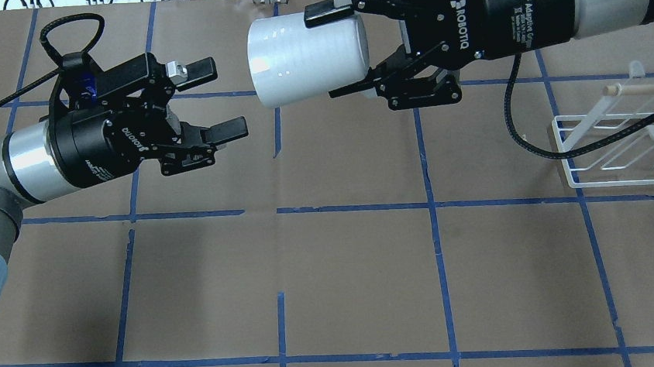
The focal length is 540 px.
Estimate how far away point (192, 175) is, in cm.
91.7
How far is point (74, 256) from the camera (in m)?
0.870
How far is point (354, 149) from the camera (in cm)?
92.6
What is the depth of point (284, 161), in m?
0.916
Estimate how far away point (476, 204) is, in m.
0.869
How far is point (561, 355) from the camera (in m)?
0.767
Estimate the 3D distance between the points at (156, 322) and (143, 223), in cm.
17.0
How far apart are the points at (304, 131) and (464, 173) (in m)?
0.278
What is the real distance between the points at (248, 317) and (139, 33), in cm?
60.3
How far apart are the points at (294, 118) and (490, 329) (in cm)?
46.8
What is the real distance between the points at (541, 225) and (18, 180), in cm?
74.6
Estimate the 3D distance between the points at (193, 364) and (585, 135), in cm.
69.9
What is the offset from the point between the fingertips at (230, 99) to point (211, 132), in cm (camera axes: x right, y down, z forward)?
-2.2, 2.4, 4.7
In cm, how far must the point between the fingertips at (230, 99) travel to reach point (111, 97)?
11.1
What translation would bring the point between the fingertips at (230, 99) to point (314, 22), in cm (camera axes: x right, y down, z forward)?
7.1, -3.4, -10.6
